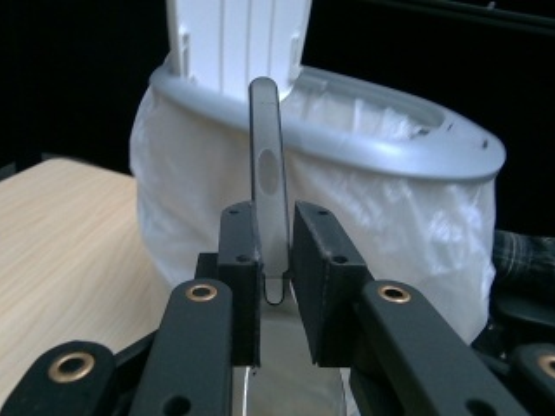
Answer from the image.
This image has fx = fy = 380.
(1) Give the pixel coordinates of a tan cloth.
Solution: I can't answer that: there isn't a tan cloth in the photo.
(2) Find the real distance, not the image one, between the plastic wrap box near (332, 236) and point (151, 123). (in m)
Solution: I can't find the plastic wrap box in this picture.
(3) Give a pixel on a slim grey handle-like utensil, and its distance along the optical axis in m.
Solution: (266, 174), 0.118 m
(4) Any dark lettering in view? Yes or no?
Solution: no
